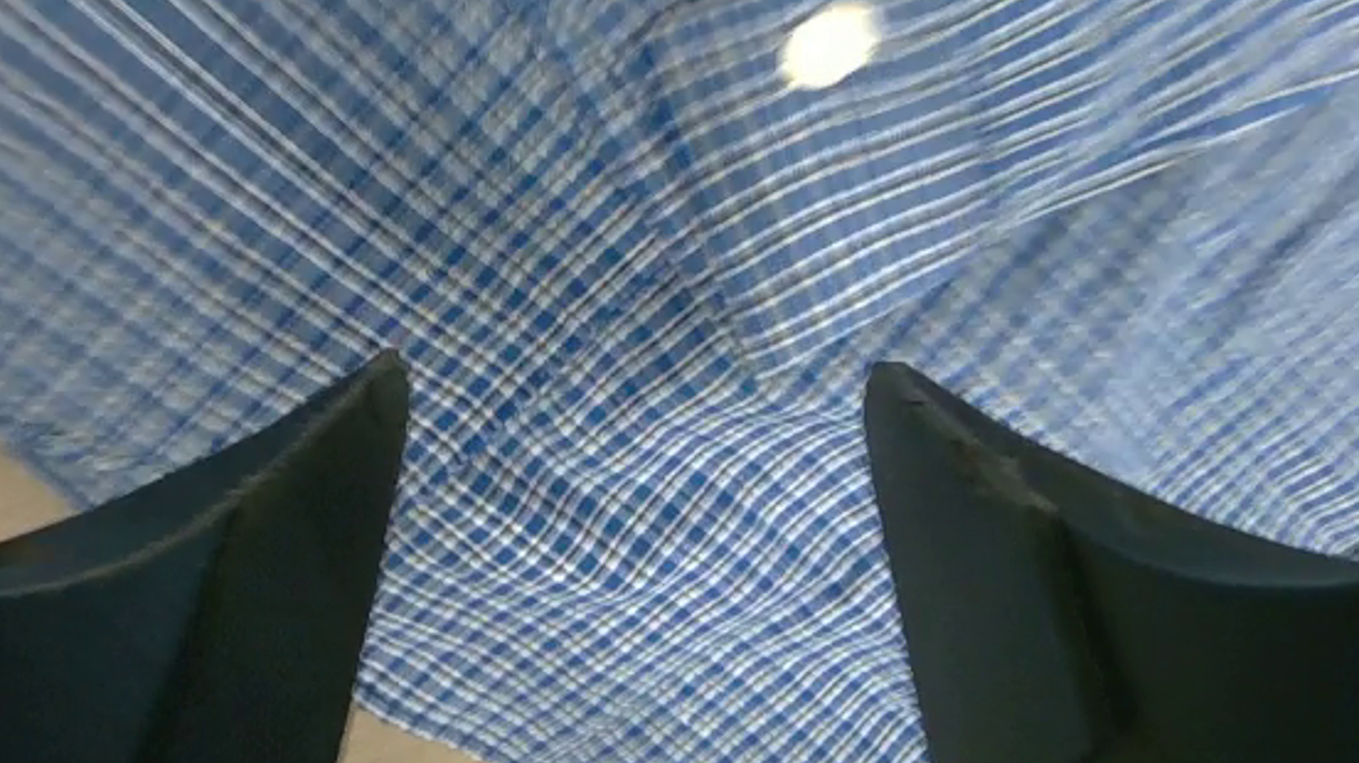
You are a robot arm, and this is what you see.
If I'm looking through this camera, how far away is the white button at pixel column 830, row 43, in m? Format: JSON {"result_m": 0.163}
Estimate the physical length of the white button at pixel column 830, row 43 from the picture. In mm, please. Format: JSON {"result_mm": 19}
